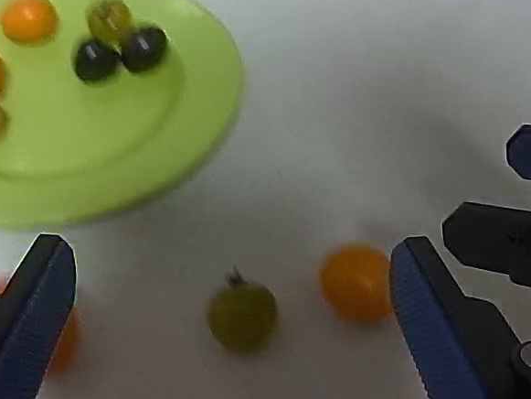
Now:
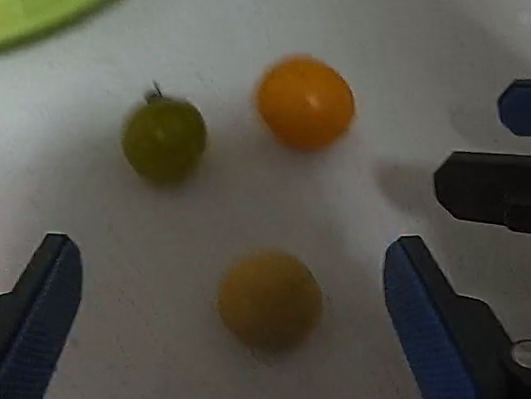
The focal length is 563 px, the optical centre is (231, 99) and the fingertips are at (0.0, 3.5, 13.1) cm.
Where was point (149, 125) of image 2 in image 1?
[231, 307]
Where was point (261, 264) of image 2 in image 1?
out of view
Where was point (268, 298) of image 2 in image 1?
out of view
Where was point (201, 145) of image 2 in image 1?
[274, 322]
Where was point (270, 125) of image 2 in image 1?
[332, 304]
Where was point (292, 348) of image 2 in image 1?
out of view
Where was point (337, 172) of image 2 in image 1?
[387, 342]
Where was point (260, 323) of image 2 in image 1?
out of view
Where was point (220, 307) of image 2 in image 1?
out of view
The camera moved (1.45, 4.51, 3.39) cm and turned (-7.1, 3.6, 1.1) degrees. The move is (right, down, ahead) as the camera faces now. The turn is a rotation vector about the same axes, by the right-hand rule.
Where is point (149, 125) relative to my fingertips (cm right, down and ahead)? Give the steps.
Match in image 1: (231, 307)
Lens distortion: too large to triangulate
Estimated depth: about 17.5 cm
Right of the camera = (x - centre x) * depth / focal length = (149 - 231) * 17.5 / 563 = -2.5 cm
Down from the camera = (y - centre y) * depth / focal length = (125 - 99) * 17.5 / 563 = 0.8 cm
From the fingertips = (right, down, depth) - fingertips = (-2.5, 0.8, 17.5) - (0.0, 3.5, 13.1) = (-2.5, -2.7, 4.4) cm
Is that point where the fingertips would close? no
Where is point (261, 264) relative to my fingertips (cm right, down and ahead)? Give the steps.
Match in image 1: out of view, so can't triangulate
Estimated depth: about 14.7 cm
Right of the camera = (x - centre x) * depth / focal length = (261 - 231) * 14.7 / 563 = 0.8 cm
Down from the camera = (y - centre y) * depth / focal length = (264 - 99) * 14.7 / 563 = 4.3 cm
From the fingertips = (right, down, depth) - fingertips = (0.8, 4.3, 14.7) - (0.0, 3.5, 13.1) = (0.8, 0.8, 1.6) cm
Is that point where the fingertips would close? maybe
